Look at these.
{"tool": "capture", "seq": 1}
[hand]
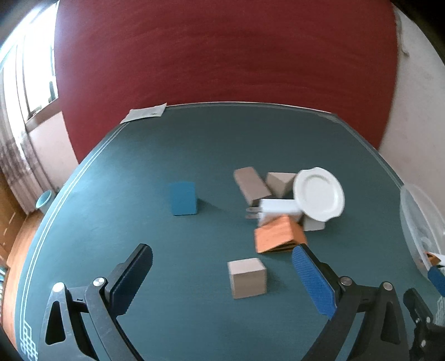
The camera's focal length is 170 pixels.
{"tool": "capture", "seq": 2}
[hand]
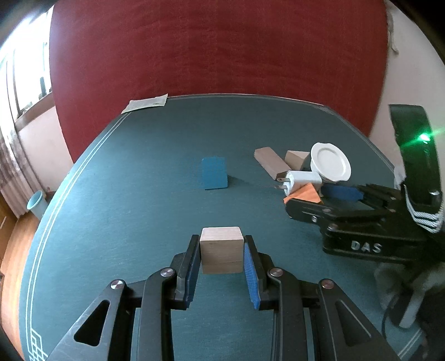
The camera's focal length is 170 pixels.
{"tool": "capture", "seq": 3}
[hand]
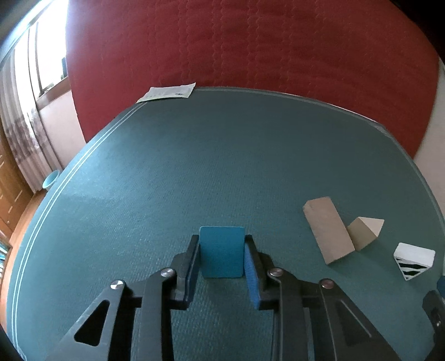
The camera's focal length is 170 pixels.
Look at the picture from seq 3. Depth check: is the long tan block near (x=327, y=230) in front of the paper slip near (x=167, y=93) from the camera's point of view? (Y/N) Y.
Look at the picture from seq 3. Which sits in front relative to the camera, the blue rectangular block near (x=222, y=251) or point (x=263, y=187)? The blue rectangular block near (x=222, y=251).
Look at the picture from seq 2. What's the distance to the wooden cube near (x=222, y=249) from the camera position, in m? 0.109 m.
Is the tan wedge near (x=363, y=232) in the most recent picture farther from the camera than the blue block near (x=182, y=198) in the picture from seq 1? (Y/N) N.
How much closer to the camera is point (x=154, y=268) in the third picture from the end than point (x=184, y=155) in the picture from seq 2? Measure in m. 0.107 m.
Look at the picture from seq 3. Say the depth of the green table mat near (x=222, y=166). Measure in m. 0.186 m.
